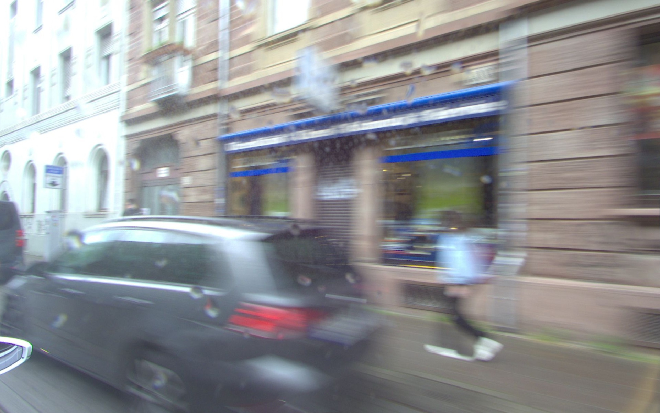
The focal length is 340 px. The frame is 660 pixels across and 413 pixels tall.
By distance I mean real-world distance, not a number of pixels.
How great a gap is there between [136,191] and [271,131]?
17.4 feet

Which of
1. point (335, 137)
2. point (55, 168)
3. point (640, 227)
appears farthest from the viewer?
point (55, 168)

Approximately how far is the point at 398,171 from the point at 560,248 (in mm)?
7268

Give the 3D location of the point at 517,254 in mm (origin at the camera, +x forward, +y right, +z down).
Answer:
(4417, 2451, 518)

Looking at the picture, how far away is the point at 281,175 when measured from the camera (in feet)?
24.9

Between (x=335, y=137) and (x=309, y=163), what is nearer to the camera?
(x=335, y=137)

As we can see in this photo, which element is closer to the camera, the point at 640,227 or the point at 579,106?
the point at 640,227

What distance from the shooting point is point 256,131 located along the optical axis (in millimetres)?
6879

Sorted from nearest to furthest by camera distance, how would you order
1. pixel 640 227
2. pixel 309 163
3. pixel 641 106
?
pixel 640 227 < pixel 641 106 < pixel 309 163

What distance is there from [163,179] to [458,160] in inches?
295

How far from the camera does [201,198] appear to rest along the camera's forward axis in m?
7.78

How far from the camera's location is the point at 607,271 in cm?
386

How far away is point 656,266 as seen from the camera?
12.0ft

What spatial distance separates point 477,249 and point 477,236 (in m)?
0.13

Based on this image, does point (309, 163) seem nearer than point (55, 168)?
Yes

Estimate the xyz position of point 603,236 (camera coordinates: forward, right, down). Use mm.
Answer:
(3888, 3150, 261)

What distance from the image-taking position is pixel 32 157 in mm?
14052

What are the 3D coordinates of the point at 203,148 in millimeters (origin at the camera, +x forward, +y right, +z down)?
(7809, -2939, -1426)

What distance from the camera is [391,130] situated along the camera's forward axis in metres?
5.36

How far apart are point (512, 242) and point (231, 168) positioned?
227 inches

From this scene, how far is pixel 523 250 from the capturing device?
14.2ft

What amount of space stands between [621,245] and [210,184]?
718 centimetres

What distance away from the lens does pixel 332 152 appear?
6.33 m
